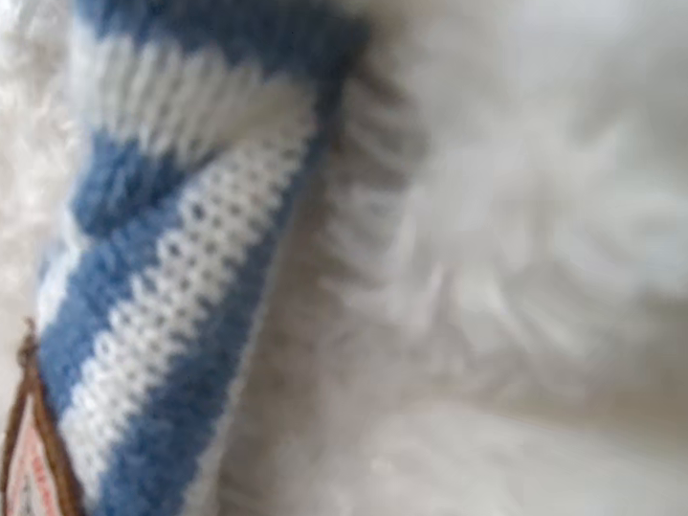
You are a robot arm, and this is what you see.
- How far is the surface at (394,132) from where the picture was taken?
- 2.1 in.
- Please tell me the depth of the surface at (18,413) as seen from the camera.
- 2.5 in.
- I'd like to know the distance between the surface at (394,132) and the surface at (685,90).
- 0.7 in.
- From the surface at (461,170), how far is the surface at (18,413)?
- 1.9 in.
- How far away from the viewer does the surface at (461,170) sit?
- 2.0 in.
